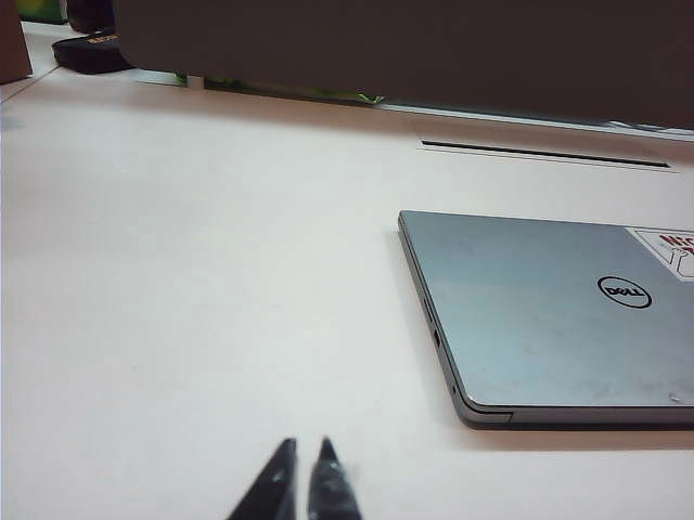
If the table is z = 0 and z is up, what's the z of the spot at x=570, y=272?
Around 0.021 metres

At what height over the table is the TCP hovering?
Around 0.147 metres

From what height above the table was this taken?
Around 0.232 metres

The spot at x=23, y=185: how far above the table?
Around 0.000 metres

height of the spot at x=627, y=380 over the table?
Around 0.021 metres

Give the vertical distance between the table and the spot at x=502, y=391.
Around 0.021 metres

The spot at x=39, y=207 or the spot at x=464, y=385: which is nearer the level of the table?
The spot at x=39, y=207

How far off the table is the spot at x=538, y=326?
Around 0.021 metres

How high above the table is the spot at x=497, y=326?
Around 0.020 metres

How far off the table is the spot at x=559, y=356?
Around 0.021 metres

